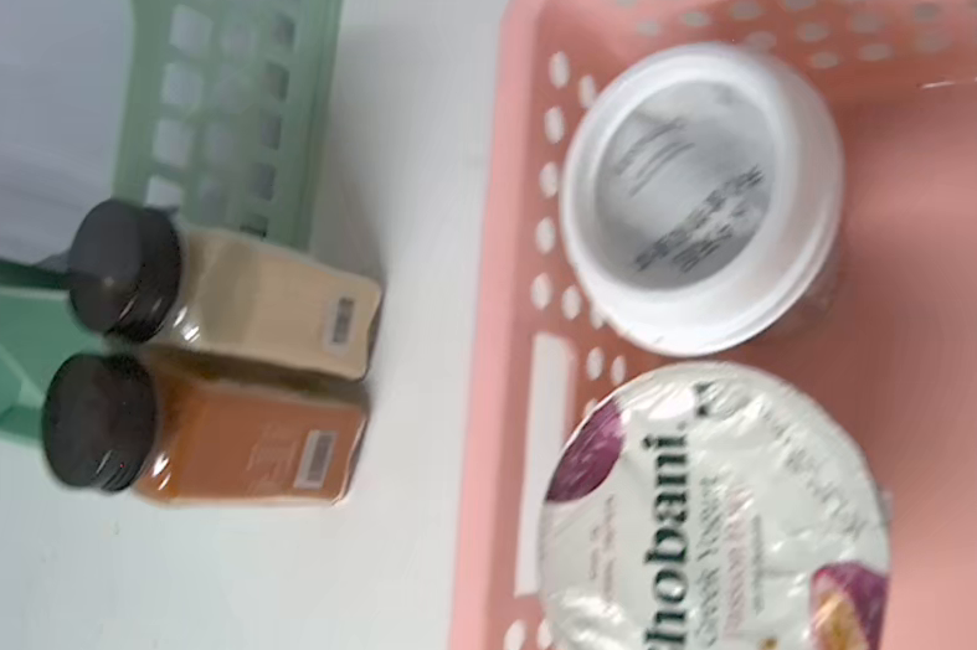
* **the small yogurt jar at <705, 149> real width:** 2.6 in
